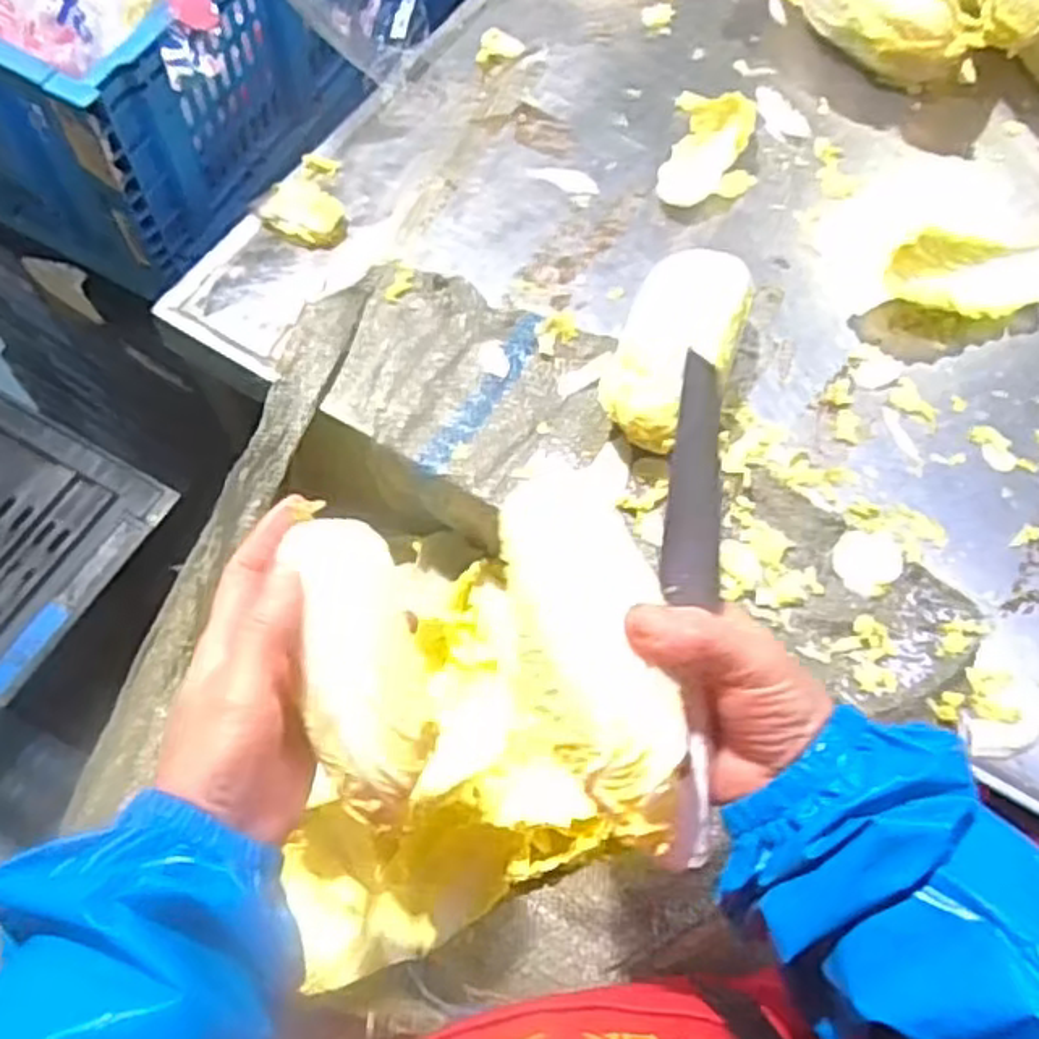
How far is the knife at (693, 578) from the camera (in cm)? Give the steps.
Opposite edges: (690, 348), (690, 870)
Actual size parallel to the image plane ≈ 20.9 cm
Apparent size = 870 − 348 = 522 px
Focal length ≈ 940 px
Distance = focal length × actual size ÷ apparent size = 940 × 20.9 ÷ 522 = 37.6 cm
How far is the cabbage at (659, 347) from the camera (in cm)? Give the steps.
Opposite edges: (723, 251), (637, 448)
Actual size parallel to the image plane ≈ 14.2 cm
Apparent size = √((723 − 637)² + (448 − 251)²) = 215 px
Distance = focal length × actual size ÷ apparent size = 940 × 14.2 ÷ 215 = 62.1 cm
